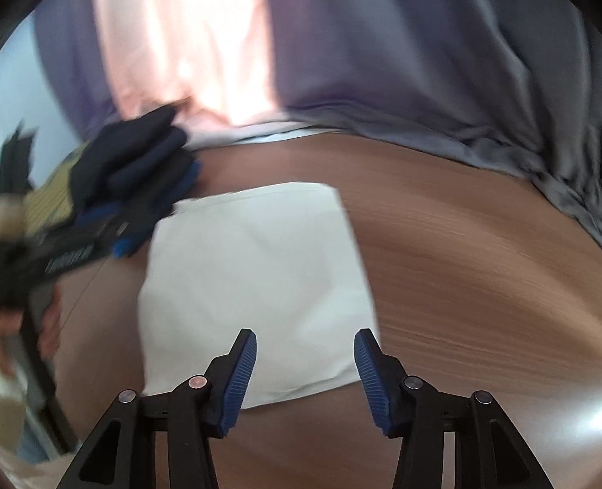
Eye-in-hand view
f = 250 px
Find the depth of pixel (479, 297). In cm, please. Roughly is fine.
about 20 centimeters
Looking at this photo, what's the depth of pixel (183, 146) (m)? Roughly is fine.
about 0.35 meters
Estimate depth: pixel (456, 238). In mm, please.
about 249 millimeters
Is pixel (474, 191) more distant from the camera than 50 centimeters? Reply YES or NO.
NO
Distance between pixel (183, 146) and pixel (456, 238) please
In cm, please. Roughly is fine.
about 40 centimeters
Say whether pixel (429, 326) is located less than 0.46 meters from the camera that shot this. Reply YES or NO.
YES
